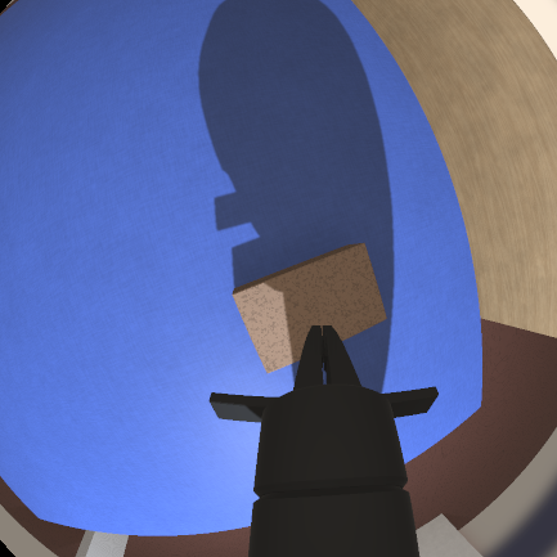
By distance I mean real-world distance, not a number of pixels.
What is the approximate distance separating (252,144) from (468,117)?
1.712ft

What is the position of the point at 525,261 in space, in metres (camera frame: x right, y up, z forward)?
(0.539, 0.036, 0.351)

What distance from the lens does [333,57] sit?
0.208 metres

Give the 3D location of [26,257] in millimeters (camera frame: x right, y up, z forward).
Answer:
(-290, 22, 180)

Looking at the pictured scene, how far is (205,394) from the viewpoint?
0.220 metres

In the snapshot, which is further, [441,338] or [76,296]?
[441,338]

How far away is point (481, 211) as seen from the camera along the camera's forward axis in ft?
1.437

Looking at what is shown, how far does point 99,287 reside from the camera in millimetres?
198

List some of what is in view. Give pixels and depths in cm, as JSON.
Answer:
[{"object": "box", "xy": [309, 302], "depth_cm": 18.9}]

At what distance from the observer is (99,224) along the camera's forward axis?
19.4 cm

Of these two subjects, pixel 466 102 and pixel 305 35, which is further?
pixel 466 102

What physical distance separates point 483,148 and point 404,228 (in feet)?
1.343

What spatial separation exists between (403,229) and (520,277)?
1.460 feet

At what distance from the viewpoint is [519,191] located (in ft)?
1.029

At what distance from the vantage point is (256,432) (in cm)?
23.0

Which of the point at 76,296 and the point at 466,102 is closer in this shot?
the point at 76,296

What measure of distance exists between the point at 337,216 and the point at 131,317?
216 mm

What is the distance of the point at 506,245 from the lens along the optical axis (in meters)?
0.395
